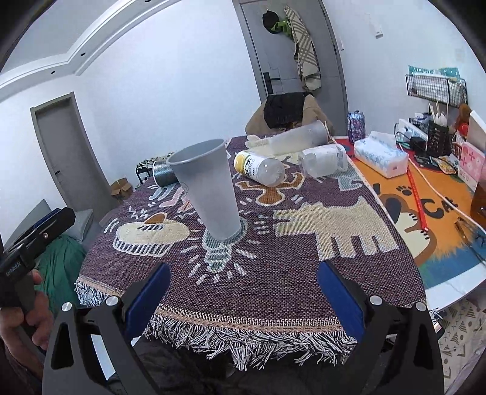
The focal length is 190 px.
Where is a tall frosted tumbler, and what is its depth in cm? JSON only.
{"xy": [200, 166], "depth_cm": 21.4}
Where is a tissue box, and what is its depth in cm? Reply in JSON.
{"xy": [388, 161], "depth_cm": 31.1}
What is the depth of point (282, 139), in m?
0.539
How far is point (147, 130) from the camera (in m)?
1.943
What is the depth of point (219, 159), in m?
0.228
